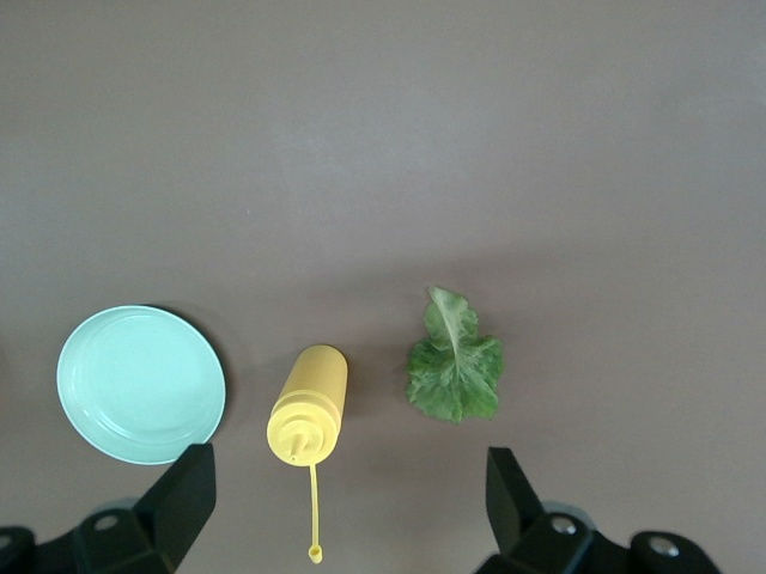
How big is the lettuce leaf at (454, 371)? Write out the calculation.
Physical span: about 15.3 cm
Edge pixels: (448, 420), (464, 298)
Span in the image = sqrt((464 - 448)^2 + (420 - 298)^2) = 123 px
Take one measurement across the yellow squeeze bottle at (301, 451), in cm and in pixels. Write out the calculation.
Physical span: about 5.1 cm
Edge pixels: (270, 447), (328, 455)
Span in the image = sqrt((328 - 270)^2 + (455 - 447)^2) = 59 px
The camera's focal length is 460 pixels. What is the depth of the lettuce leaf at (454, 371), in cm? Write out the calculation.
Depth = focal length * physical span / span in the image = 460 * 15.3 / 123 = 57.2 cm
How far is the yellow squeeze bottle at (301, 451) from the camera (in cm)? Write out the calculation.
Depth = focal length * physical span / span in the image = 460 * 5.1 / 59 = 39.8 cm
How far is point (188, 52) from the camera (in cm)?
49.6
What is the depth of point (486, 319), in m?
0.551
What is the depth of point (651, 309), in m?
0.547
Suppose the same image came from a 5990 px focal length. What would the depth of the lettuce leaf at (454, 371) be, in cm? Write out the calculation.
Depth = focal length * physical span / span in the image = 5990 * 15.3 / 123 = 745.1 cm
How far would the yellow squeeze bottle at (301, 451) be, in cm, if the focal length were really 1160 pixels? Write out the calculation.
Depth = focal length * physical span / span in the image = 1160 * 5.1 / 59 = 100.3 cm
